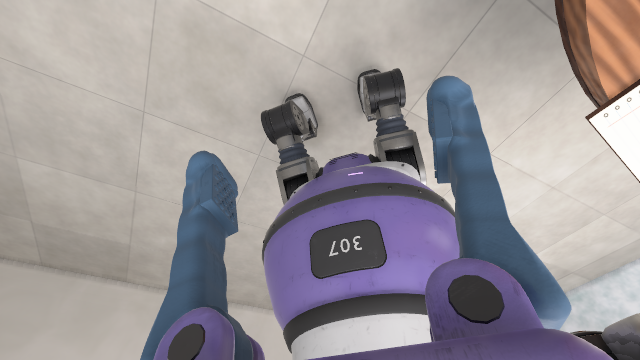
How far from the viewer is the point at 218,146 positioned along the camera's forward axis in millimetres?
1367

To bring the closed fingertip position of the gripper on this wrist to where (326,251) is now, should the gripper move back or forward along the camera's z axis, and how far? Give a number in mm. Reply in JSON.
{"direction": "forward", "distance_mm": 283}

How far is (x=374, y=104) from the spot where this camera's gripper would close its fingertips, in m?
0.761

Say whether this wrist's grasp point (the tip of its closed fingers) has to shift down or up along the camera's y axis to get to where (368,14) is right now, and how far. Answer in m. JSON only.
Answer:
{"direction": "up", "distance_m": 0.599}

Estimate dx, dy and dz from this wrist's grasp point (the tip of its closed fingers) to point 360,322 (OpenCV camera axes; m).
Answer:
(0.052, 0.206, 0.218)

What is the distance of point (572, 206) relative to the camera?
68.27 inches

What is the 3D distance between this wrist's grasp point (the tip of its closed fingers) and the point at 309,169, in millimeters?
734

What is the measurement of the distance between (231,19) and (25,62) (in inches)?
34.10

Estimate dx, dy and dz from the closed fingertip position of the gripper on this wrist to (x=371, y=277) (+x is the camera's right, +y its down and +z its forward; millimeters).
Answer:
(72, 156, 244)

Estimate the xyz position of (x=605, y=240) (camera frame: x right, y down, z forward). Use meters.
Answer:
(2.098, 0.445, 1.985)

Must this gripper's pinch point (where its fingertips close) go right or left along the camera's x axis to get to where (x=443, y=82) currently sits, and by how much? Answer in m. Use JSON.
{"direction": "right", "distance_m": 0.049}

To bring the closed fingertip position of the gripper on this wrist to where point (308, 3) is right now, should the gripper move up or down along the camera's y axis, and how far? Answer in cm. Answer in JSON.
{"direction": "up", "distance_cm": 62.3}

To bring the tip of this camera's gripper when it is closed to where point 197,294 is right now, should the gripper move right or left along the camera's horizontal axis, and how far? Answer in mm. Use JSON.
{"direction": "left", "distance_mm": 36}

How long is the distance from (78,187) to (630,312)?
3.939 m

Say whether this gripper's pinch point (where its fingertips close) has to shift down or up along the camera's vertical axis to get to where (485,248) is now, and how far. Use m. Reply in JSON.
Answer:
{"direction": "down", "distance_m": 0.035}

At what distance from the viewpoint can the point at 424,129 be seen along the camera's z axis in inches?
52.63

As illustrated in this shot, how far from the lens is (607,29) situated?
1.253 ft

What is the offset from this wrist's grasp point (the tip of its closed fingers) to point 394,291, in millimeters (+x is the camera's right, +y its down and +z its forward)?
(101, 172, 233)

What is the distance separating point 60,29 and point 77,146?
567 mm

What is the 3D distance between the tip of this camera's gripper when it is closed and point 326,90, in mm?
1126
